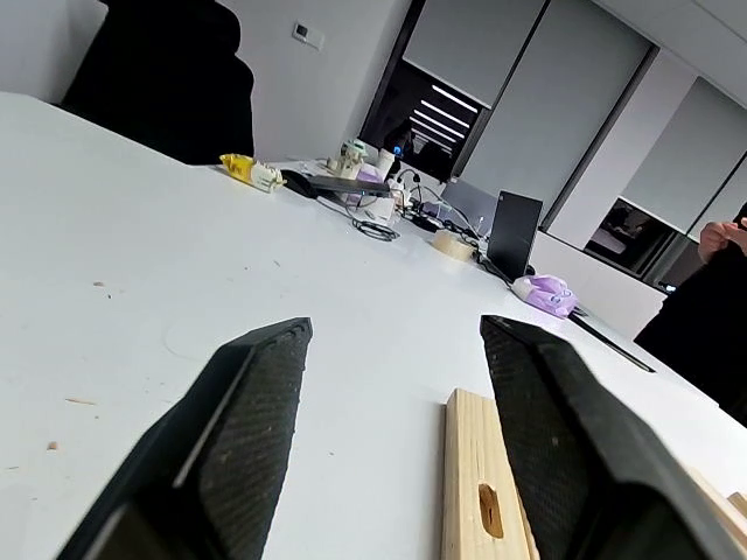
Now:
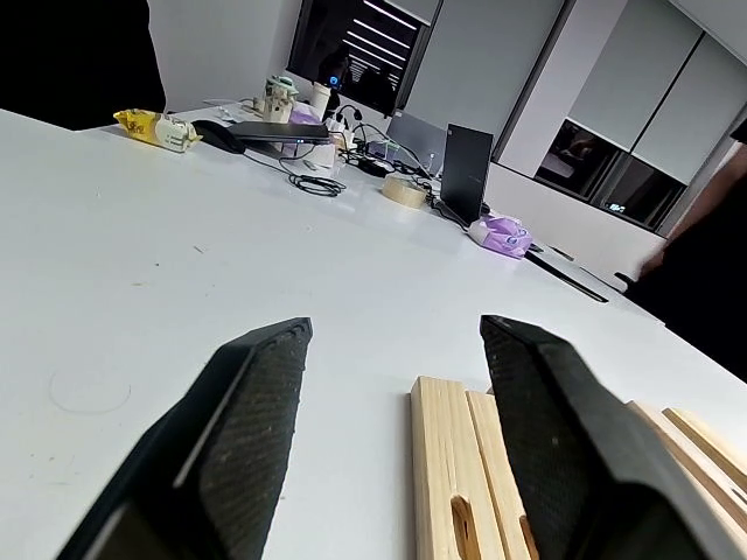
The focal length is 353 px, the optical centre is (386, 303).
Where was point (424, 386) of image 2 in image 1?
[460, 397]
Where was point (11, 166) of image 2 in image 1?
[143, 183]
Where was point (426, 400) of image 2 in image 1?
[461, 407]
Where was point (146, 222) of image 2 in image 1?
[239, 238]
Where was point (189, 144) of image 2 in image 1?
[275, 186]
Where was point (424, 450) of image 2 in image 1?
[456, 444]
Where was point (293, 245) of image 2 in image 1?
[351, 273]
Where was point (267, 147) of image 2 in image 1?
[335, 197]
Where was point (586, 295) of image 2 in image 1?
[632, 363]
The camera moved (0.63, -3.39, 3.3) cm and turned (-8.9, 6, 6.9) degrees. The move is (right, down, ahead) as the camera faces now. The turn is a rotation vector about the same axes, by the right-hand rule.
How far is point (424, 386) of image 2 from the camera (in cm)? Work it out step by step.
In image 1: (460, 397)
Lens distortion: small
With the camera's turn undone = (460, 397) rotated by (8.9, -6, -6.9) degrees = (428, 332)
Disparity in y = 332 - 386 = -54 px
Pixels from centre = 332 - 303 = 29 px
Depth = (focal length * move down - pixels from centre * move ahead) / disparity = (353 * (-3.39) - 29 * 3.3) / (-54) = (-1196.67 - 95.7) / (-54) = -1292.37 / (-54) = 23.9 cm
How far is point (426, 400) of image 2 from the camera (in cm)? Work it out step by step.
In image 1: (461, 407)
Lens distortion: small
With the camera's turn undone = (461, 407) rotated by (8.9, -6, -6.9) degrees = (430, 341)
Disparity in y = 341 - 400 = -59 px
Pixels from centre = 341 - 303 = 38 px
Depth = (focal length * move down - pixels from centre * move ahead) / disparity = (353 * (-3.39) - 38 * 3.3) / (-59) = (-1196.67 - 125.4) / (-59) = -1322.07 / (-59) = 22.4 cm
